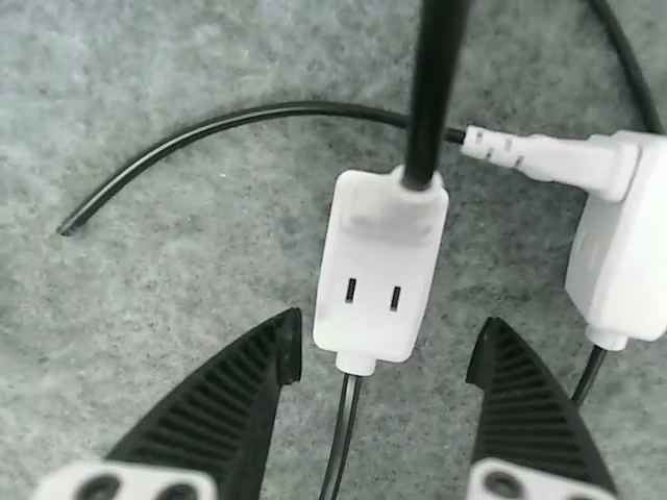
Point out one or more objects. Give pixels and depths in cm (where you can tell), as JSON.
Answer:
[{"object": "ribbed white plug", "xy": [521, 154], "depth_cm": 11.8}, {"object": "thick black cord", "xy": [434, 84]}, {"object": "white block", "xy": [625, 251], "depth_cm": 11.4}, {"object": "two-slot socket", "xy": [380, 261], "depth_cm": 12.2}]

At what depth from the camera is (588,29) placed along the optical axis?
0.418ft

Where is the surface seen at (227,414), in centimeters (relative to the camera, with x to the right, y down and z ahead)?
(-2.3, 3.2, 9.1)

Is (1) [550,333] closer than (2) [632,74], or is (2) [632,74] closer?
(2) [632,74]

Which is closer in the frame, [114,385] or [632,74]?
[632,74]

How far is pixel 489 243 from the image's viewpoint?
0.14m

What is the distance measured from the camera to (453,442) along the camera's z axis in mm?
160

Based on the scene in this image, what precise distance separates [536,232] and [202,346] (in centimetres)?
11.1

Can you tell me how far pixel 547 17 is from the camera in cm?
12.7

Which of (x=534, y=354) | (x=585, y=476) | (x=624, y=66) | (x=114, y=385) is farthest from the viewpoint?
(x=114, y=385)

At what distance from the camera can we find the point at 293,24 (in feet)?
0.42

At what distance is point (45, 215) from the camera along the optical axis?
0.474ft

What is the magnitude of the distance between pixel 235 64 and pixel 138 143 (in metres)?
0.04

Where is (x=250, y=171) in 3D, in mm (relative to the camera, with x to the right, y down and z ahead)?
(-28, -23, 139)

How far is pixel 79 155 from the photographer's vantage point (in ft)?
0.46

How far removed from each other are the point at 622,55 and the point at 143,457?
0.486 feet

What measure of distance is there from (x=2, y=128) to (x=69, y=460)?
0.374 ft

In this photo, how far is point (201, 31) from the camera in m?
0.13
